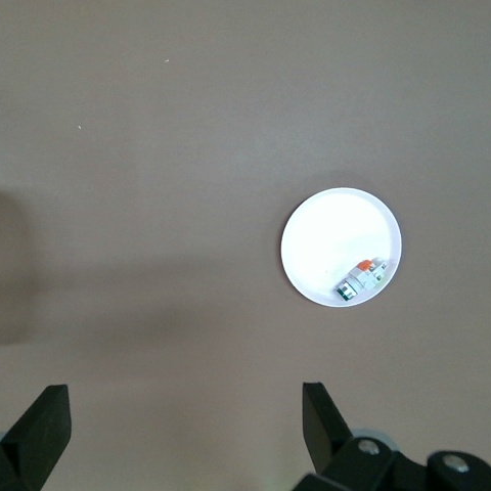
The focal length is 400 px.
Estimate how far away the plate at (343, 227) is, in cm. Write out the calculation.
Physical size ≈ 18.5 cm
Edge pixels: (281, 247), (401, 247)
Apparent size = 401 - 281 = 120 px
Depth = focal length · physical size / apparent size = 400 · 18.5 / 120 = 61.7 cm
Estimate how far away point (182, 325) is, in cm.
64.3
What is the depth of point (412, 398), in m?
0.653
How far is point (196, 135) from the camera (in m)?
0.607
